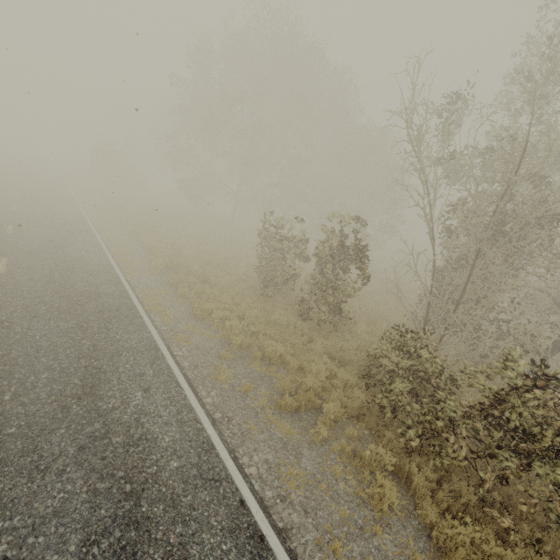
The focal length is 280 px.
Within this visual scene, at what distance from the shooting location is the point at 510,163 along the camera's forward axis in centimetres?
725

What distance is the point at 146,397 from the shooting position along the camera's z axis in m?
6.25

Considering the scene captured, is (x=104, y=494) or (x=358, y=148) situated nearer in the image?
(x=104, y=494)

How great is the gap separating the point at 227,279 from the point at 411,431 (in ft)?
33.6

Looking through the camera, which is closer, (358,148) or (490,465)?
(490,465)

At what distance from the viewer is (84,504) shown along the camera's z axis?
4105 mm

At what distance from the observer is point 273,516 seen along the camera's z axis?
4.78 metres

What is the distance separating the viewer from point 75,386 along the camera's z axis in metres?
6.00

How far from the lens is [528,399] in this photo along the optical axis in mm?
5066

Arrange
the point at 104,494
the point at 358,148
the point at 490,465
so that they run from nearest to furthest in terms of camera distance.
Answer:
the point at 104,494
the point at 490,465
the point at 358,148

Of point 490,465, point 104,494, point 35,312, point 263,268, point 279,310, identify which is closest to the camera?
point 104,494

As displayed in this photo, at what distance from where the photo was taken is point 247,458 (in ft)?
18.6

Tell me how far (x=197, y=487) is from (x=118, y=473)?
1.31 meters

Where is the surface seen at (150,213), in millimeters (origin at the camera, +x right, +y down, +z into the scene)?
(-11645, -5921, 25094)

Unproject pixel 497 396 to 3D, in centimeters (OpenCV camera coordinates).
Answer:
(441, 237, 568)

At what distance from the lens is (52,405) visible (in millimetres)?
5445

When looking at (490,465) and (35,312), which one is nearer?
(490,465)

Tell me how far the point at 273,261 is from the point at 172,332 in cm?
585

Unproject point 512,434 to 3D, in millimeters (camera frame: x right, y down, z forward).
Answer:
(4440, 2952, 5352)

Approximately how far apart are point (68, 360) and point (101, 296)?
374 centimetres

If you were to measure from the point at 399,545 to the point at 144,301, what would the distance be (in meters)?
9.99

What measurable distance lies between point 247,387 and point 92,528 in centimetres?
402
